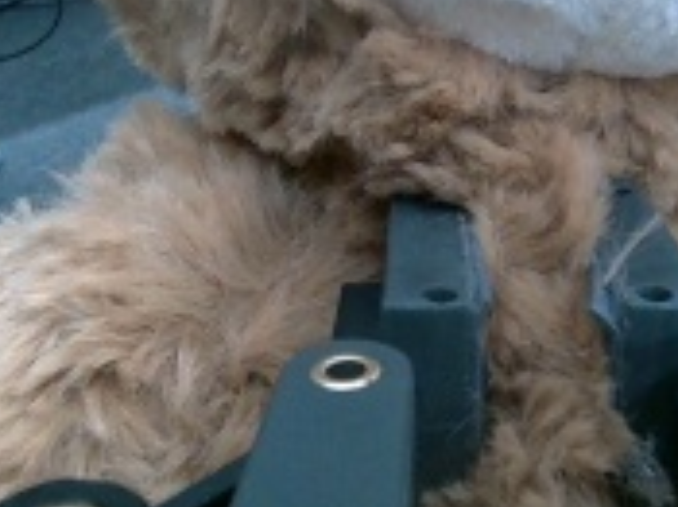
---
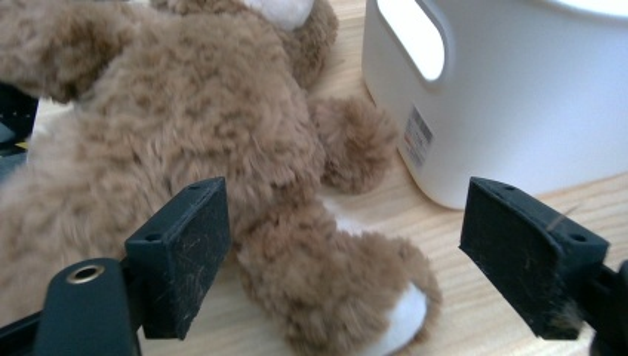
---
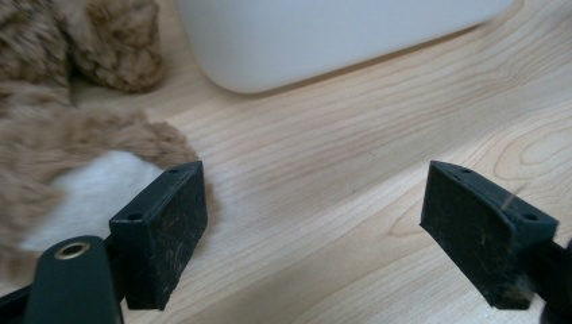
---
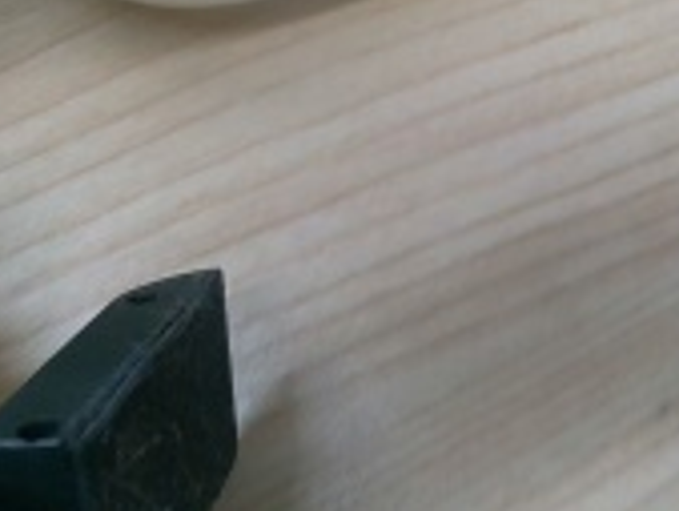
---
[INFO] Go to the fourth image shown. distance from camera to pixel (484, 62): 0.130 m.
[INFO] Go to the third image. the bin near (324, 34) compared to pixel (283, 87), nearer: The bin near (324, 34).
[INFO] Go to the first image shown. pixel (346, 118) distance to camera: 0.110 m.
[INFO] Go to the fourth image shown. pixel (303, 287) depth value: 0.116 m.
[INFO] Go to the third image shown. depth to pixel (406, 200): 0.158 m.
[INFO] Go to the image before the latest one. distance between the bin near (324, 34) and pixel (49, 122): 0.128 m.
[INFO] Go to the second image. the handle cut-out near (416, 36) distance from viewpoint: 0.186 m.
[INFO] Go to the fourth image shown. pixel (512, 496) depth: 0.099 m.
